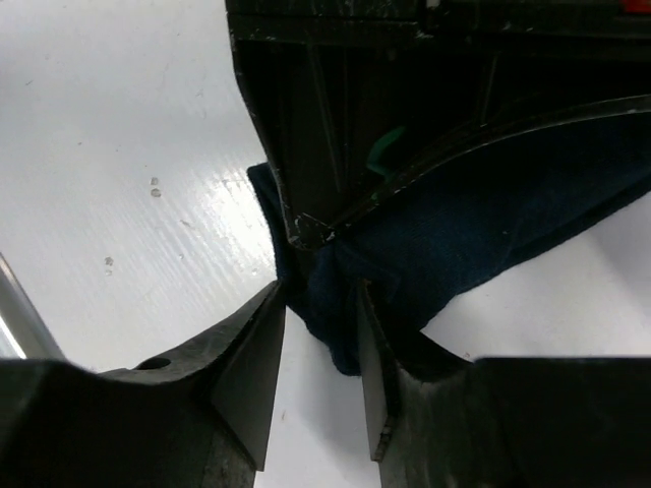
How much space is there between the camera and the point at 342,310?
0.513 ft

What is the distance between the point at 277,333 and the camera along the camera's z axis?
128 mm

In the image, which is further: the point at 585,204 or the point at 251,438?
the point at 585,204

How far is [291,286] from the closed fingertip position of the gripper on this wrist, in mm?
18

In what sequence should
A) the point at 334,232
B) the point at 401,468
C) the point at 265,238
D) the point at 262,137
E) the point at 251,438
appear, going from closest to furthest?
1. the point at 401,468
2. the point at 251,438
3. the point at 262,137
4. the point at 334,232
5. the point at 265,238

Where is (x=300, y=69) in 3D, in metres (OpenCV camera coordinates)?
(-0.009, -0.046, 0.106)

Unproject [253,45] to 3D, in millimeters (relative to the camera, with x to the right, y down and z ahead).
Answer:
(-20, -50, 101)

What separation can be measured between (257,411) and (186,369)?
0.035m

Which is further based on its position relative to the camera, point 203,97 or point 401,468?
point 203,97

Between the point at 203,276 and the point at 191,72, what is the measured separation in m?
0.088

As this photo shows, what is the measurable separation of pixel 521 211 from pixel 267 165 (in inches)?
3.85

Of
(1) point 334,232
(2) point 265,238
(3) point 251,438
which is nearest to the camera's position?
(3) point 251,438

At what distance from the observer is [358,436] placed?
0.554 ft

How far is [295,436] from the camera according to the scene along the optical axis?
0.566 feet

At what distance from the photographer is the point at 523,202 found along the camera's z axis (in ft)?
0.468

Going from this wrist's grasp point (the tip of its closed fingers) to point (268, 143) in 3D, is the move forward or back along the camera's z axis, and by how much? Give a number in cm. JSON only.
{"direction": "back", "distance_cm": 2.8}

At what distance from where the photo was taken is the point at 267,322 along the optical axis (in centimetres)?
11.1

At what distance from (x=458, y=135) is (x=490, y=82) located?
1.5 cm

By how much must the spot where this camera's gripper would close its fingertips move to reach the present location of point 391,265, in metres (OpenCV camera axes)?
(0.027, -0.009, 0.003)

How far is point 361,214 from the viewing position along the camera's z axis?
12.9 centimetres

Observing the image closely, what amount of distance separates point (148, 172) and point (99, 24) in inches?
2.75

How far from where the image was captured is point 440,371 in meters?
0.069

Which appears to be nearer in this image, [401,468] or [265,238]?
[401,468]

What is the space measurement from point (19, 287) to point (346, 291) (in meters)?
0.157

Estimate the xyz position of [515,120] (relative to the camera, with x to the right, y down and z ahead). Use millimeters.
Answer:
(39, -26, 85)

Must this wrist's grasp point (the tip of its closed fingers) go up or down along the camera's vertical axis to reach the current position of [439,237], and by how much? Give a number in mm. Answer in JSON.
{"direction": "up", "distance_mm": 20}

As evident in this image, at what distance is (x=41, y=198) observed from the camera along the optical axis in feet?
0.604
